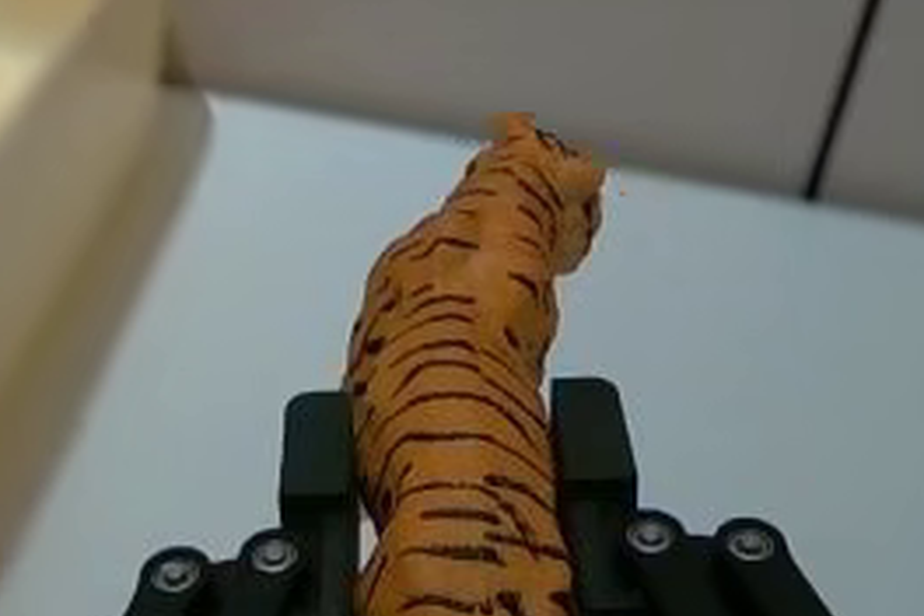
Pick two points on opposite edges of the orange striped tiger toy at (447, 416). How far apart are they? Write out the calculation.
True size: about 2.3 cm
Endpoints: (352, 410), (548, 423)
Apparent size = sqrt((548 - 352)^2 + (423 - 410)^2) = 196 px
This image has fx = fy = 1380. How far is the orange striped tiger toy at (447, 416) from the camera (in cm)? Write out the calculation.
Distance = focal length * true size / apparent size = 1380 * 2.3 / 196 = 16.2 cm
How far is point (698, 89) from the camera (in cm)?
37.7
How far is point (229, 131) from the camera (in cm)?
38.0
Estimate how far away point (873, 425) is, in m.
0.323
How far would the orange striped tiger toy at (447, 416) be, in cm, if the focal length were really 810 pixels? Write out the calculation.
Distance = focal length * true size / apparent size = 810 * 2.3 / 196 = 9.5 cm
